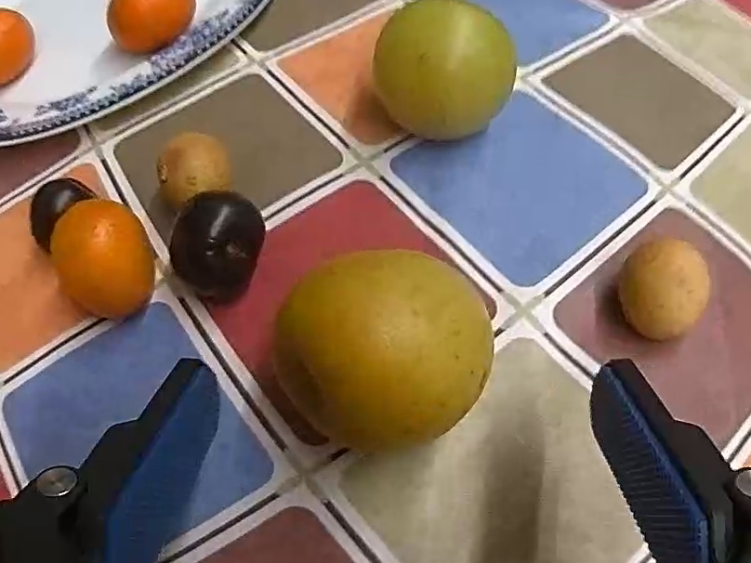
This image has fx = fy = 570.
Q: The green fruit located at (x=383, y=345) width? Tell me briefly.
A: Edge to edge, the green fruit located at (x=383, y=345) spans 1.9in.
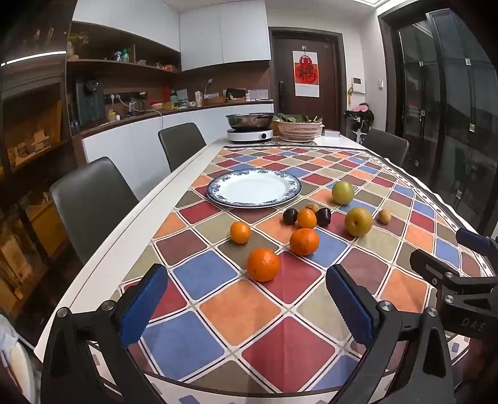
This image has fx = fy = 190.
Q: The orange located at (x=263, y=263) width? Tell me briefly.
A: Edge to edge, the orange located at (x=263, y=263) spans 1.5in.
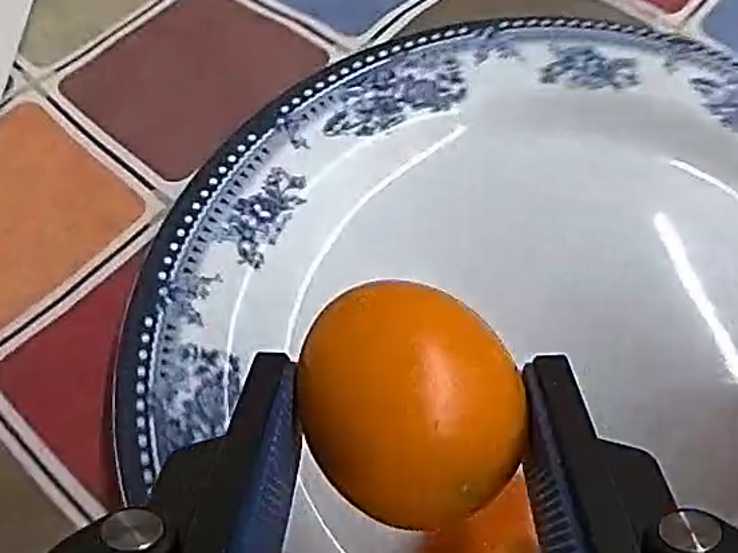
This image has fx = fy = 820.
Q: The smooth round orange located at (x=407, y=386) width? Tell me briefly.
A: Edge to edge, the smooth round orange located at (x=407, y=386) spans 1.2in.
